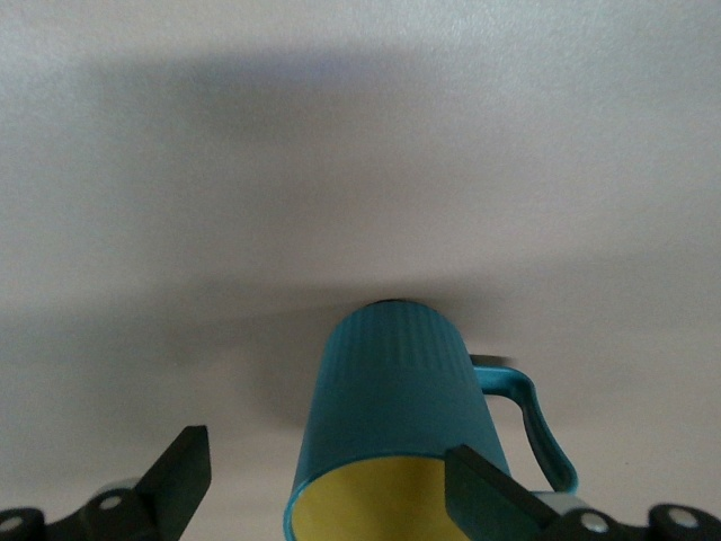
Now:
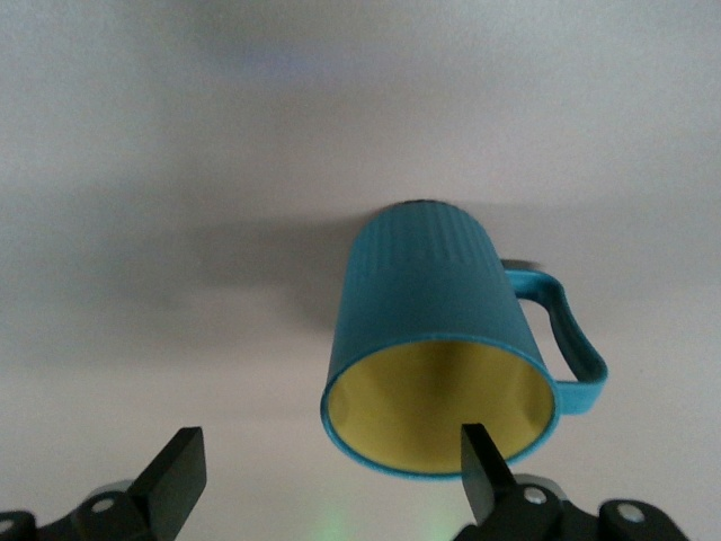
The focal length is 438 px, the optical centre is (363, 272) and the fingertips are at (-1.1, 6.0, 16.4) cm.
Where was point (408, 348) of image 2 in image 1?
[373, 464]
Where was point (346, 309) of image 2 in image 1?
[314, 417]
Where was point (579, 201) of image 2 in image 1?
[554, 287]
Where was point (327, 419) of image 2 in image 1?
[290, 535]
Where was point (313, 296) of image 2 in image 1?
[285, 393]
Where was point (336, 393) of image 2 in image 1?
[300, 509]
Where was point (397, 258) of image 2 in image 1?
[365, 364]
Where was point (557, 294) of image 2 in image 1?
[528, 392]
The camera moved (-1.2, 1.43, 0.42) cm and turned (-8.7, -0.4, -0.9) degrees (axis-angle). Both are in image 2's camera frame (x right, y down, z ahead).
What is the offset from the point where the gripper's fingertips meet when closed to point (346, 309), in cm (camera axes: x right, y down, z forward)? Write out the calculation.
Same point in image 1: (314, 417)
Lens distortion: small
Corrected for the turn = (314, 417) rotated by (8.7, 0.4, 0.9) degrees = (317, 345)
Shift in y = 345 - 309 = 36 px
Pixels from centre = 345 - 272 = 73 px
Depth = (focal length · move down - pixels from centre · move ahead) / shift = (438 · 1.43 - 73 · 0.42) / 36 = (626.34 - 30.66) / 36 = 595.68 / 36 = 16.5 cm
Right of the camera = (x - centre x) · depth / focal length = (346 - 363) · 16.5 / 438 = -0.6 cm
Down from the camera = (y - centre y) · depth / focal length = (309 - 272) · 16.5 / 438 = 1.4 cm
Offset = (right, down, depth) - fingertips = (-0.6, 1.4, 16.5) - (-1.1, 6.0, 16.4) = (0.5, -4.6, 0.1) cm
Between the fingers? no
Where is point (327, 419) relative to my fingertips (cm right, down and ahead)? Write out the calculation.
Same point in image 1: (290, 535)
Lens distortion: small
Corrected for the turn = (290, 535) rotated by (8.7, 0.4, 0.9) degrees = (295, 450)
Shift in x = 295 - 327 = -32 px
Pixels from centre = 295 - 363 = -68 px
Depth = (focal length · move right - pixels from centre · move ahead) / shift = (438 · (-1.2) - (-68) · 0.42) / (-32) = (-525.6 - (-28.56)) / (-32) = -497.04 / (-32) = 15.5 cm
Right of the camera = (x - centre x) · depth / focal length = (327 - 363) · 15.5 / 438 = -1.3 cm
Down from the camera = (y - centre y) · depth / focal length = (419 - 272) · 15.5 / 438 = 5.2 cm
Offset = (right, down, depth) - fingertips = (-1.3, 5.2, 15.5) - (-1.1, 6.0, 16.4) = (-0.2, -0.8, -0.9) cm
Between the fingers? yes
